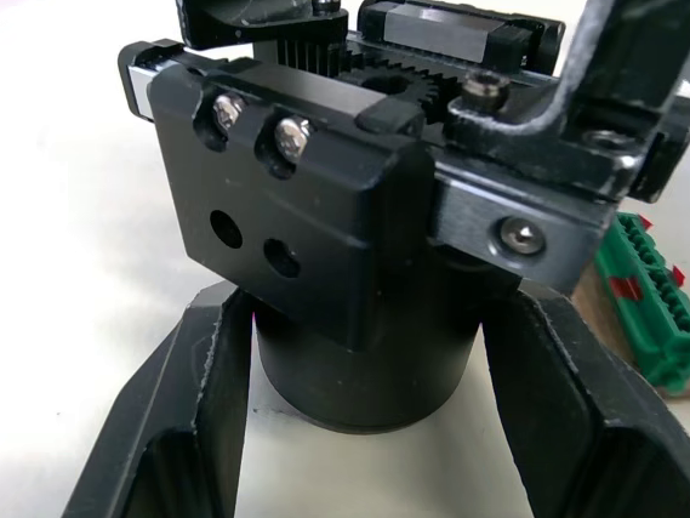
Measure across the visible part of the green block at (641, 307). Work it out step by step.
Actual size ≈ 1.3 cm
Endpoints: (621, 319), (676, 287)
Size in pixels = √((676 − 621)² + (319 − 287)²) = 64 px
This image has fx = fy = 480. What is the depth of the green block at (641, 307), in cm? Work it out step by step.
Depth = focal length × actual size / size in pixels = 480 × 1.3 / 64 = 9.8 cm
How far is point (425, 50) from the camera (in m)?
0.080
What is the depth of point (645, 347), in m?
0.102
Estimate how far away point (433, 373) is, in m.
0.083
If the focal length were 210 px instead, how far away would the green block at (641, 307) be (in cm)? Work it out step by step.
Depth = focal length × actual size / size in pixels = 210 × 1.3 / 64 = 4.3 cm
